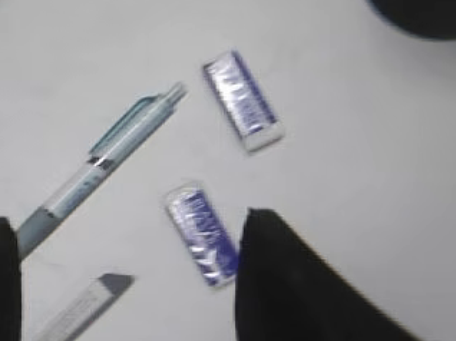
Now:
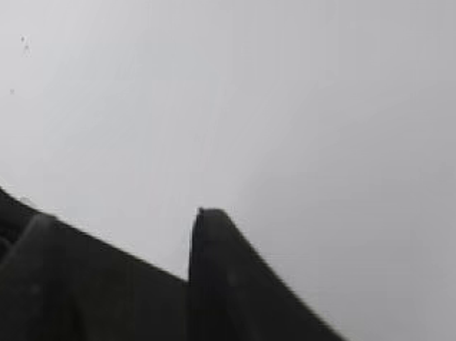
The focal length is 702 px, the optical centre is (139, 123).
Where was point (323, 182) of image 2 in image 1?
out of view
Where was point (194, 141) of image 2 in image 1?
out of view
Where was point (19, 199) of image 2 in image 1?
out of view
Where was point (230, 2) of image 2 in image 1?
out of view
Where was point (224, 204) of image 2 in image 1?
out of view
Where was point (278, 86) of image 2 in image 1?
out of view
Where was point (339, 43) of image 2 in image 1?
out of view
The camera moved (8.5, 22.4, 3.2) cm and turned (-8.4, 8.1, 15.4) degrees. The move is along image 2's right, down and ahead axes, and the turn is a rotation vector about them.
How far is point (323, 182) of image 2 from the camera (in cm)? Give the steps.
In image 1: out of view, so can't triangulate
Estimated depth ≈ 30.7 cm
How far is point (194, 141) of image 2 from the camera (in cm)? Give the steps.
In image 1: out of view, so can't triangulate
Estimated depth ≈ 30.7 cm
